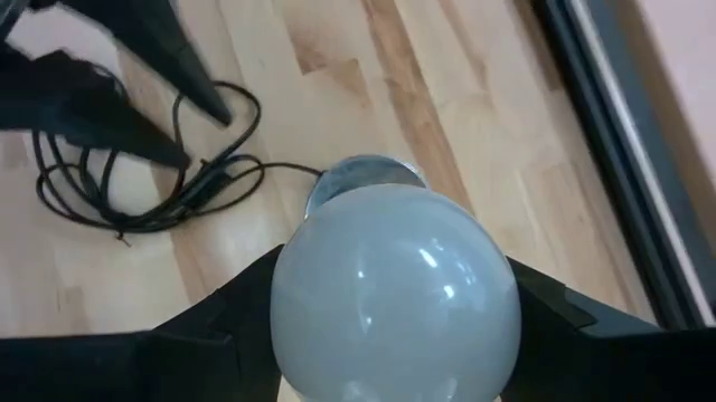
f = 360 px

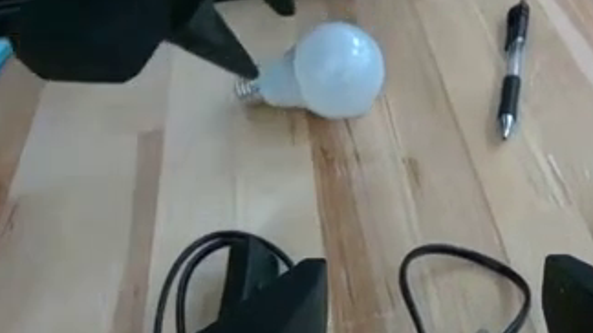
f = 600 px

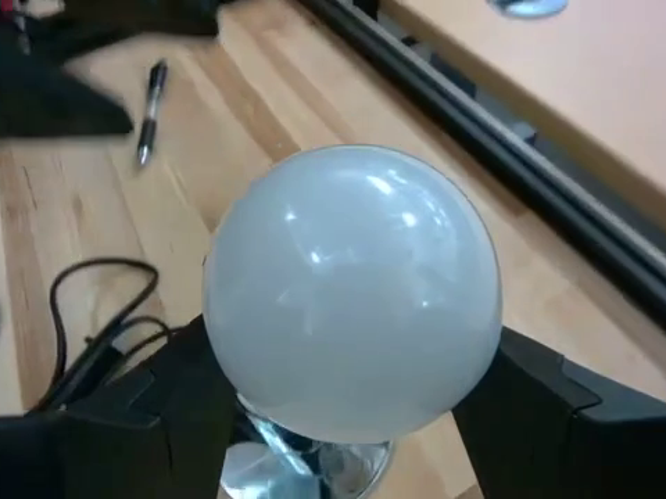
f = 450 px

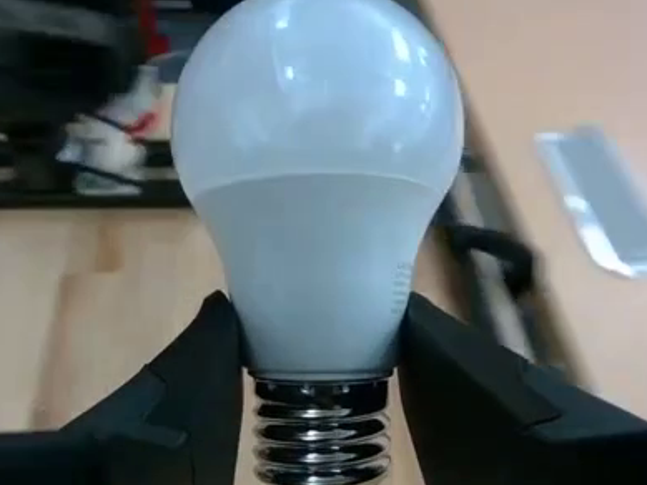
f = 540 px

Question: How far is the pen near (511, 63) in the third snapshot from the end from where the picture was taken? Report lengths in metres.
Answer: 0.381 meters.

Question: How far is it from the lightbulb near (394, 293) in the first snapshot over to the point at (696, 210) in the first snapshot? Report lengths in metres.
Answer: 0.346 meters.

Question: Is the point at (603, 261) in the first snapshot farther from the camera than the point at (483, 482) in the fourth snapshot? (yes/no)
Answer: Yes.

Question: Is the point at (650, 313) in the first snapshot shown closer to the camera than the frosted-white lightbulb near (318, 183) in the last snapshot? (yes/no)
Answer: No.

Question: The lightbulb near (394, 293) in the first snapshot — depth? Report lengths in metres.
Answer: 0.068 meters.

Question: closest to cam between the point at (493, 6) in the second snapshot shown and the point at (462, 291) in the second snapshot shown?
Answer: The point at (462, 291) in the second snapshot shown.

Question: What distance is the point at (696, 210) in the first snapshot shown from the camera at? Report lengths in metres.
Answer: 0.290 meters.

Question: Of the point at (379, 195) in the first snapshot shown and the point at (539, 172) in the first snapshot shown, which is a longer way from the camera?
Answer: The point at (539, 172) in the first snapshot shown.

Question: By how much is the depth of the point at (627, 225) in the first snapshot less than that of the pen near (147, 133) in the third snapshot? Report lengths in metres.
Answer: 0.089 meters.

